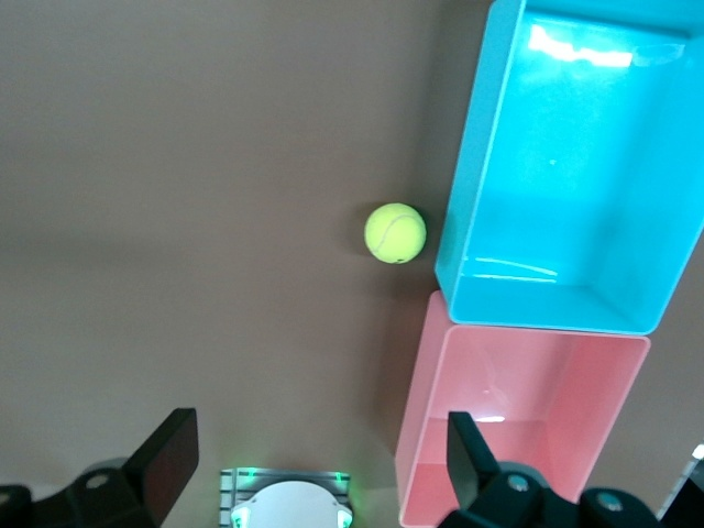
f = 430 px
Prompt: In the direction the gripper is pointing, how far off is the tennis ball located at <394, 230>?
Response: Still 11.3 inches.

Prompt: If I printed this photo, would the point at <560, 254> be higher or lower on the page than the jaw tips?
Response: The point at <560, 254> is higher in the photo.

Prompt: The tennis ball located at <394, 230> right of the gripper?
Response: yes

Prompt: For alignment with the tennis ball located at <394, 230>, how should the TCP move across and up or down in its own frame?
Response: It's 2.1 inches to the right and 2.5 inches up.

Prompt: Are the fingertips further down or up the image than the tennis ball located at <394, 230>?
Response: In the image, the fingertips appear further down.

